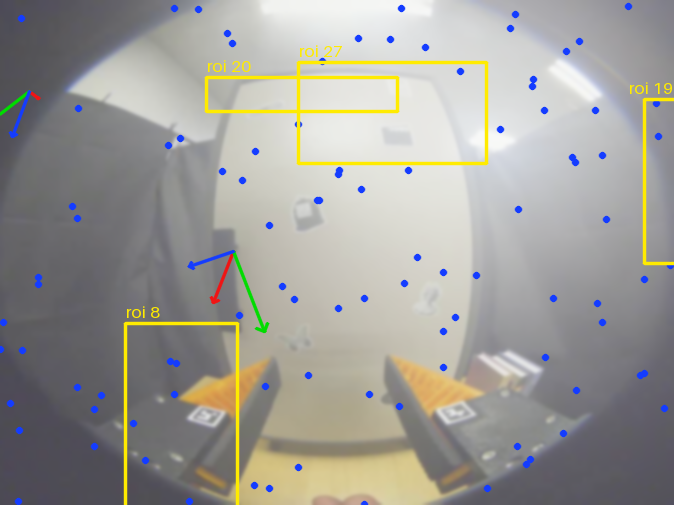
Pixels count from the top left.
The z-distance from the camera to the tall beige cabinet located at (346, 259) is 27.8cm.
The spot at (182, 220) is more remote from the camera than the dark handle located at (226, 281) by 81.5cm.
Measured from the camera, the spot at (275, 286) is 27.8cm away.
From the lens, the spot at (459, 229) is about 27.2cm away.
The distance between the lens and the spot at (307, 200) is 28.0cm.
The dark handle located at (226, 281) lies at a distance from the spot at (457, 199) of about 32.1cm.
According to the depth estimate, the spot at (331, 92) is 28.2cm from the camera.
